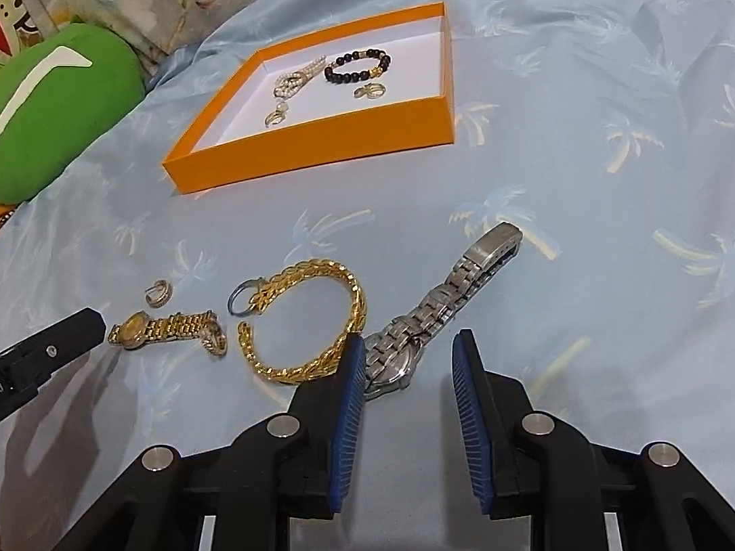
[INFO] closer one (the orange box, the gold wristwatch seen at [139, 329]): gold wristwatch
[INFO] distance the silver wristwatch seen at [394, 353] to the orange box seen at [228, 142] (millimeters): 183
